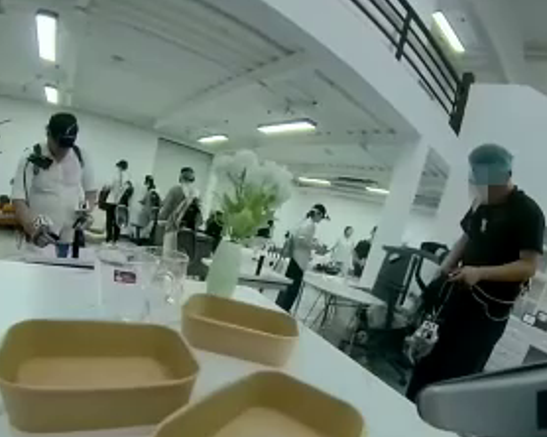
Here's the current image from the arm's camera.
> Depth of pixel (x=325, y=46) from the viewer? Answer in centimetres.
Roughly 235.8 cm from the viewpoint.
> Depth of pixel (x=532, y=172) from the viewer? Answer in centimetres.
Roughly 290.7 cm from the viewpoint.
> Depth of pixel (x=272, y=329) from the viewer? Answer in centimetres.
Roughly 44.4 cm from the viewpoint.
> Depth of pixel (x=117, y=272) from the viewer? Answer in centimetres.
Roughly 31.3 cm from the viewpoint.
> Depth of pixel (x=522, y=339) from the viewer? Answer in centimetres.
Roughly 236.0 cm from the viewpoint.
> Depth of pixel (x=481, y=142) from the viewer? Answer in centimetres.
Roughly 349.7 cm from the viewpoint.
